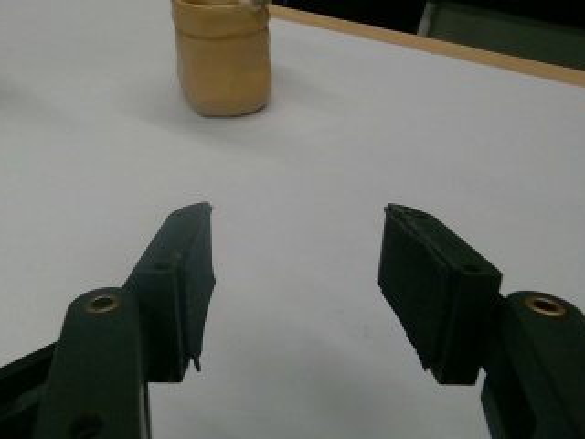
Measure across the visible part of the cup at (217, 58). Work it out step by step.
Physical size ≈ 6.5 cm
Edge pixels: (178, 58), (269, 58)
Size in pixels = 269 − 178 = 91 px
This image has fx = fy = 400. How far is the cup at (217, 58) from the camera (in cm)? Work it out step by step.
Depth = focal length × physical size ÷ size in pixels = 400 × 6.5 ÷ 91 = 28.6 cm
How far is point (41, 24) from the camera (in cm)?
42.5
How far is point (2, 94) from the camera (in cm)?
32.4
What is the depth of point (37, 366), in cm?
6.7
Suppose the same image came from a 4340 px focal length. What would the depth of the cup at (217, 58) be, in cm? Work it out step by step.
Depth = focal length × physical size ÷ size in pixels = 4340 × 6.5 ÷ 91 = 310.0 cm
